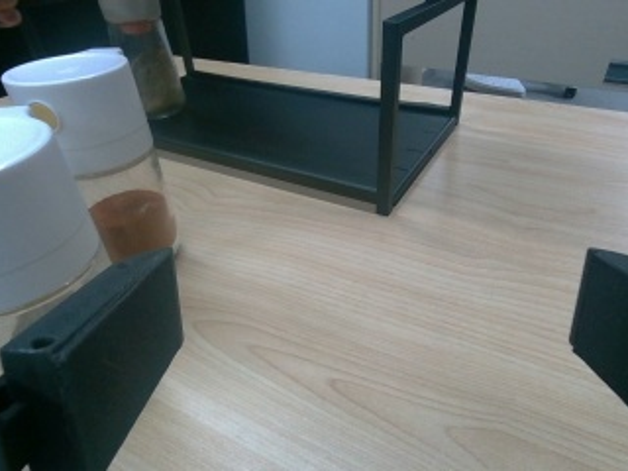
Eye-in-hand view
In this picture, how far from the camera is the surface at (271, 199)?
I'd say 16 inches.
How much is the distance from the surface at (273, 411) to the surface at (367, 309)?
approx 4 inches
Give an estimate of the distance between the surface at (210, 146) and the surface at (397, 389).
Just about 14 inches.
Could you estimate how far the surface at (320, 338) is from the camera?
11 inches.
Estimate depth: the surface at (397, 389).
Somewhere near 9 inches.
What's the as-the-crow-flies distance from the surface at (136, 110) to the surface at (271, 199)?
~7 inches
